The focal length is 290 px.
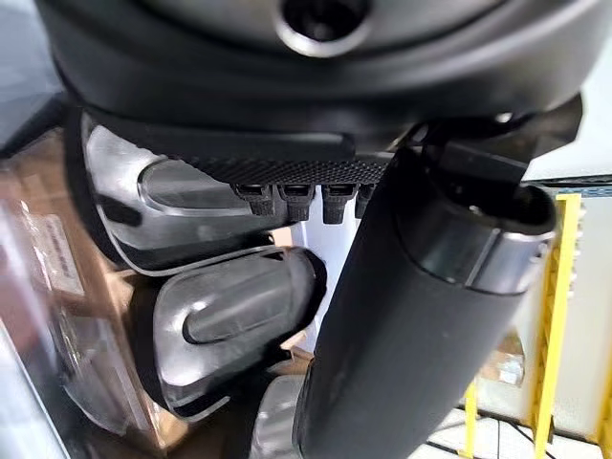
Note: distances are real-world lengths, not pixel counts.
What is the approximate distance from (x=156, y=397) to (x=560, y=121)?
34.0 cm

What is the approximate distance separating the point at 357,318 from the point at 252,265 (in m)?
0.28

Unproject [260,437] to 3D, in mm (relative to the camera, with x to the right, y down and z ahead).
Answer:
(-62, 194, 290)

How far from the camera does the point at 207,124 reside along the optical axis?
6.3 centimetres

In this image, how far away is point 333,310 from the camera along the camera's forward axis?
8.5 cm

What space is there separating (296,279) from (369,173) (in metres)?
0.31

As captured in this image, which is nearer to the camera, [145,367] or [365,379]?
[365,379]

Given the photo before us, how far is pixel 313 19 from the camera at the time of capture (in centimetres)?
5.3

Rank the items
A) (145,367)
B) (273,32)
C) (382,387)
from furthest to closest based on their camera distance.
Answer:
(145,367) → (382,387) → (273,32)

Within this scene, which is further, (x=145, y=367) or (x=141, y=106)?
(x=145, y=367)

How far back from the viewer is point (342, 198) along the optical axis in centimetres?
15.9

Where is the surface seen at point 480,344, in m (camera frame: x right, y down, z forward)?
(0.037, 0.024, 0.069)

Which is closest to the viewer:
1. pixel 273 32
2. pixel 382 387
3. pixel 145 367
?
pixel 273 32

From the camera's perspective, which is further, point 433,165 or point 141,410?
point 141,410

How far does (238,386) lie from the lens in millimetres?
323

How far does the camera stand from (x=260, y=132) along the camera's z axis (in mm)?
64

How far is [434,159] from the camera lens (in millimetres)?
63

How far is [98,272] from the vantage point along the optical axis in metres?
0.26

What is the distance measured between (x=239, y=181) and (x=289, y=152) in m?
0.05

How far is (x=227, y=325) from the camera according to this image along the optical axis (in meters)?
0.31

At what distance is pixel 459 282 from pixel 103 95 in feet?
0.28

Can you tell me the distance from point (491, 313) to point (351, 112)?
0.05m

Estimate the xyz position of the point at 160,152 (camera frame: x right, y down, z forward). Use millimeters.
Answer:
(-41, -23, 72)
